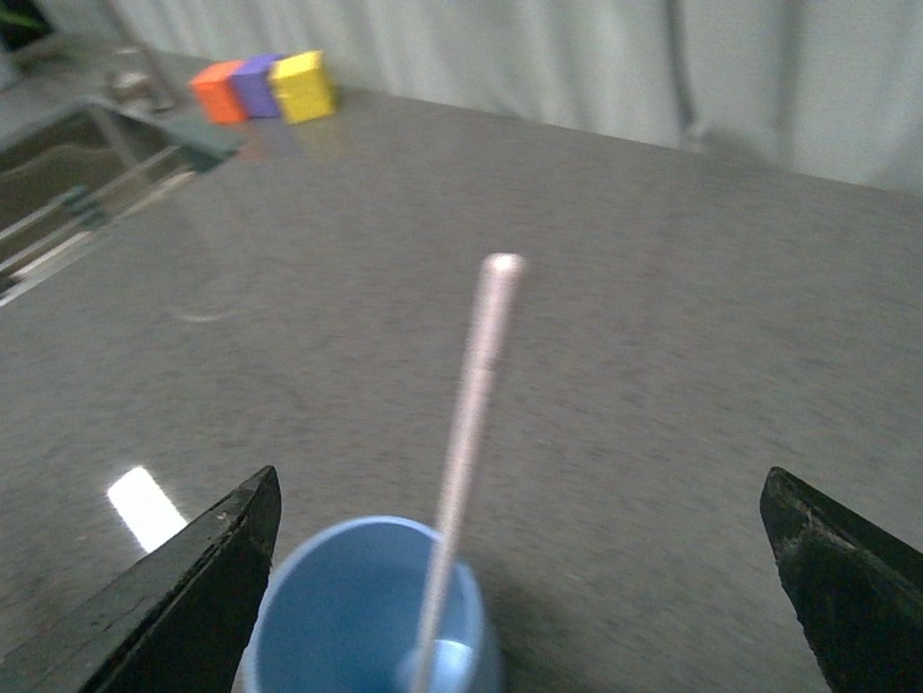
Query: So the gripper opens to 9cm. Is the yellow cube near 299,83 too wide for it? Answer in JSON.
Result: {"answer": false}
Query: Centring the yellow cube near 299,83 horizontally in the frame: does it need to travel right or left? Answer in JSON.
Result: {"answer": "right"}
